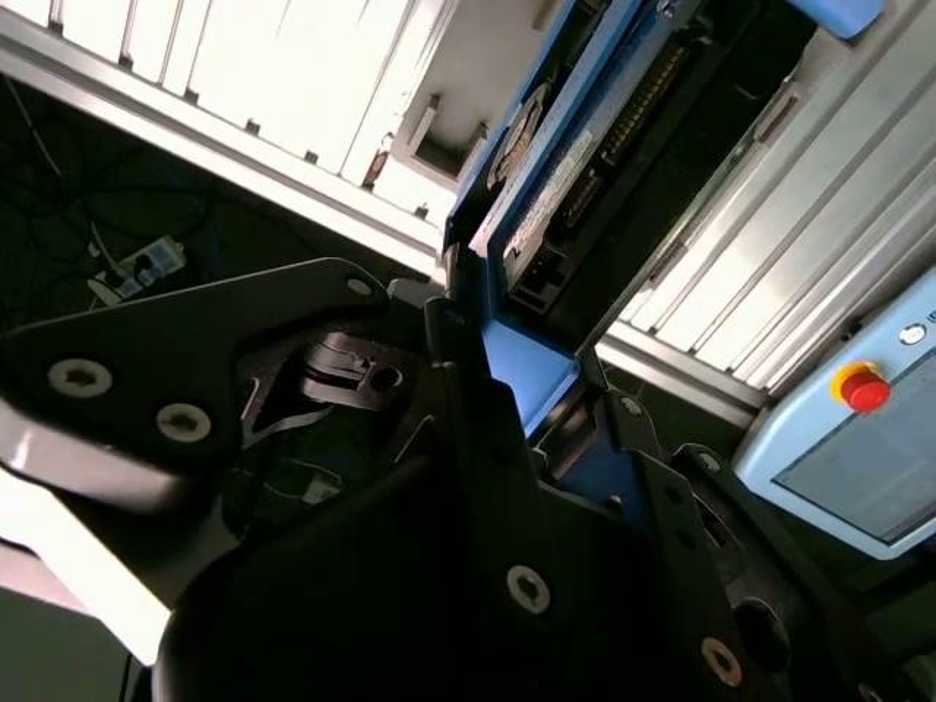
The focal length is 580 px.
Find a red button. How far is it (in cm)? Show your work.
Position in the image: (866, 391)
Opposite edges: (851, 377), (881, 407)
Apparent size = √((881 − 851)² + (407 − 377)²) = 42 px
Actual size ≈ 3.0 cm
Depth = focal length × actual size / apparent size = 580 × 3.0 / 42 = 41.4 cm
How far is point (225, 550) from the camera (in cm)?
6.8
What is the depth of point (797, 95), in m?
0.33
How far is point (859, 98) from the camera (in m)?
0.36
